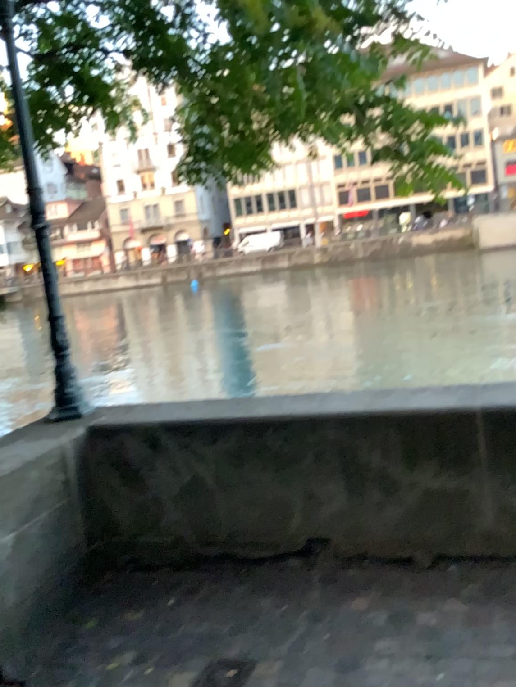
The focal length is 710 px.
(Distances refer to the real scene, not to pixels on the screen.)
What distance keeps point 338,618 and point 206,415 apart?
3.81ft

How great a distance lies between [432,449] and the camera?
10.4 ft

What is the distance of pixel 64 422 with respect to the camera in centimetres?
371

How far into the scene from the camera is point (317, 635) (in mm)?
2845

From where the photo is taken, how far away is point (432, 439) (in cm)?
316

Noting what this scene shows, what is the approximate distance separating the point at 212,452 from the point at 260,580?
25.1 inches

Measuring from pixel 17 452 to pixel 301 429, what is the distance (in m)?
1.28

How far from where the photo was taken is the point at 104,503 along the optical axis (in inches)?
147

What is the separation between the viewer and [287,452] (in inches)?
135

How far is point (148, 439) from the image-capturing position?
3.65 meters

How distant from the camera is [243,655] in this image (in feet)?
9.19

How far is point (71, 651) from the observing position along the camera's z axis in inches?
122

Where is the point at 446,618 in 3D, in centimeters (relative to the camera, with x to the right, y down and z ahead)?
(73, 106, 280)

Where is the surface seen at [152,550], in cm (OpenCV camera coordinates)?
(-54, 106, 371)

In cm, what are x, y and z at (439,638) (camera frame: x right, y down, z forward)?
(67, 109, 268)
